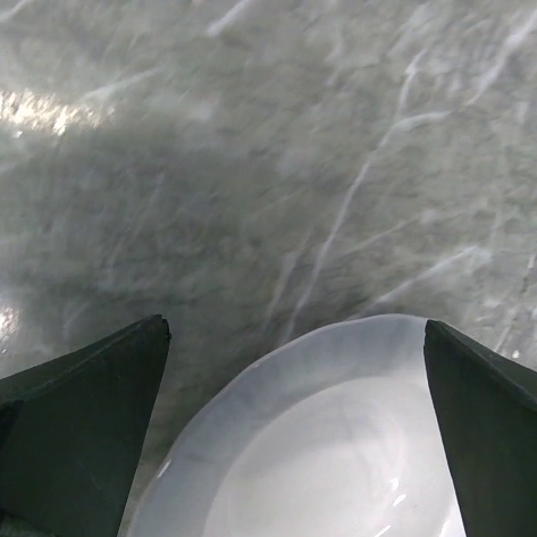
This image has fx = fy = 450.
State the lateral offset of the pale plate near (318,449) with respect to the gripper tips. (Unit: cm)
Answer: Right 0.9 cm.
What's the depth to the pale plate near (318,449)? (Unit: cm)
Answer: 19.9 cm.
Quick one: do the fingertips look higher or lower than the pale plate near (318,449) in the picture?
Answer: Higher.
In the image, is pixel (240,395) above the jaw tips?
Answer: No.
